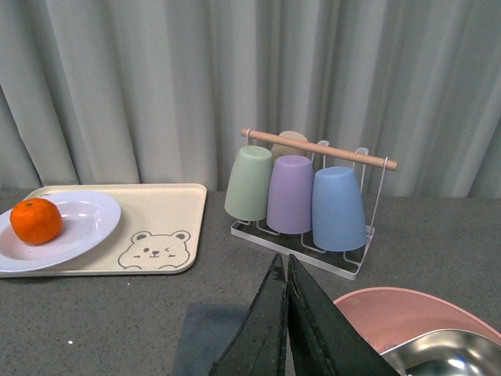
how long is the green cup actually, not in the image
A. 27.6 cm
B. 18.3 cm
C. 12.2 cm
C
Does a 4 cm opening suffice to grasp the green cup across its width?
A. Yes
B. No
B
Which is closer to where the photo was taken from, the plate located at column 89, row 211 or the orange?
A. the plate
B. the orange
B
How far is the green cup from where the picture was taken?
A. 99.0 cm
B. 196.8 cm
C. 49.8 cm
D. 25.0 cm
C
